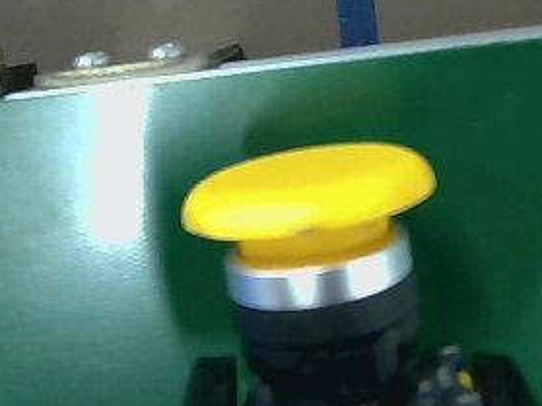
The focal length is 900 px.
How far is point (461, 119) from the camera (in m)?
0.17
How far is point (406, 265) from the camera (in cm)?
14.4
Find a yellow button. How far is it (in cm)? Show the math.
Position in the image: (311, 206)
Endpoints: (183, 222), (431, 191)
Span in the image = √((431 - 183)² + (222 - 191)²) = 250 px
Actual span ≈ 4.1 cm
Depth = focal length · actual span / span in the image = 900 · 4.1 / 250 = 14.8 cm
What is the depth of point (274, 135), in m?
0.17
